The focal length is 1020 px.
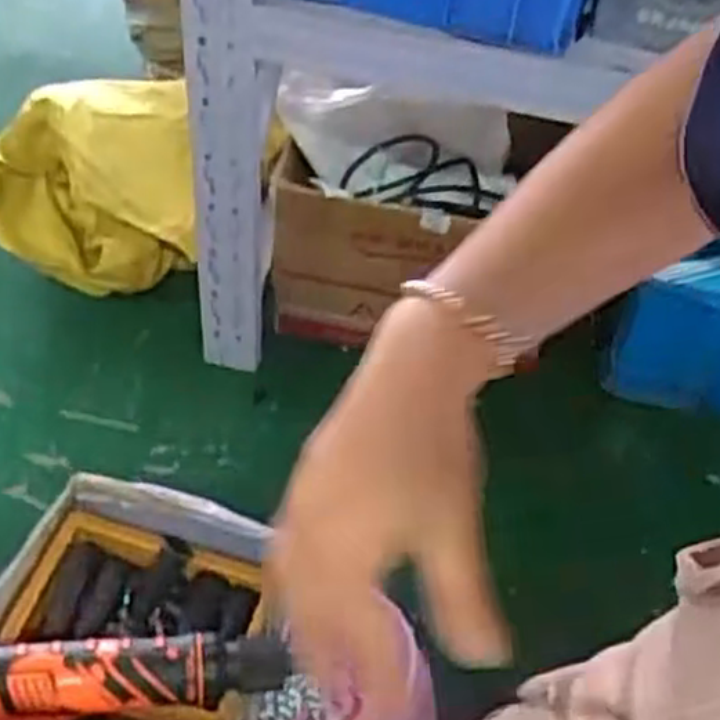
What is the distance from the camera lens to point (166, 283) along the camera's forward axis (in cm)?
155.2

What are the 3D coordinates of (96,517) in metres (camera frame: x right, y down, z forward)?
(-0.177, 0.105, 0.686)

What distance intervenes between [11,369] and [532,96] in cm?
90.0

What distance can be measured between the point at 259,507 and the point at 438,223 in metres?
0.464

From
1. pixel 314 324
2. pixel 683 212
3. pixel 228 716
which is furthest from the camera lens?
pixel 314 324

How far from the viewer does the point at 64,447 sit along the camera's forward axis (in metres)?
1.402

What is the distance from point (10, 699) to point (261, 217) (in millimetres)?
837

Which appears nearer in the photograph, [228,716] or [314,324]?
[228,716]

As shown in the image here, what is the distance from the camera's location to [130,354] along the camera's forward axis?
1.549 metres

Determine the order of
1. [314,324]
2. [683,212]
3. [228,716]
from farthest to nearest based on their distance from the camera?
[314,324] > [228,716] > [683,212]

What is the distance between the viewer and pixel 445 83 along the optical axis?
105.7 centimetres

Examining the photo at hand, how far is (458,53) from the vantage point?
3.375ft

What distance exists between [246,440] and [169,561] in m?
0.793

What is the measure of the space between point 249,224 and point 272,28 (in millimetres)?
304

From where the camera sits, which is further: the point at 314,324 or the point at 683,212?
the point at 314,324

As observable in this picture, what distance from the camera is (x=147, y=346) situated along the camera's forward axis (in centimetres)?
154.8

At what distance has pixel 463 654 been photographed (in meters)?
0.407

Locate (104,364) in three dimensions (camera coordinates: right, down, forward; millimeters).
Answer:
(-388, 5, 1547)

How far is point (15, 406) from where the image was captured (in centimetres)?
142.3

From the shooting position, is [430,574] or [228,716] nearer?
[430,574]

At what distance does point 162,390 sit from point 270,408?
0.547 ft

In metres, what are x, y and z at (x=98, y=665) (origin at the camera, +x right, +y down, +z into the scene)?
(-0.148, 0.172, 0.581)

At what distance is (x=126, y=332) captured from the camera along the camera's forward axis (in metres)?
1.547
